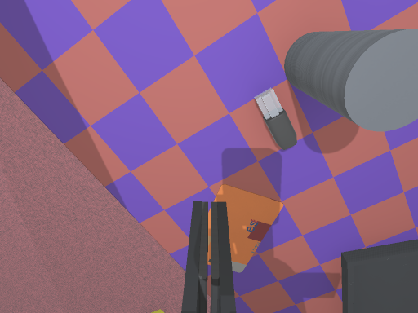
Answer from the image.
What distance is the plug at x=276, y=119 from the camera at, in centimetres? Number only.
15.2
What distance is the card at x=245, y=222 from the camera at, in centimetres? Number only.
20.6
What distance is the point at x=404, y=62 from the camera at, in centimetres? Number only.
8.1
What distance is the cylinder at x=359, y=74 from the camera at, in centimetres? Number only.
8.2
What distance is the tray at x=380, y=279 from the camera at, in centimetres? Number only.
23.4
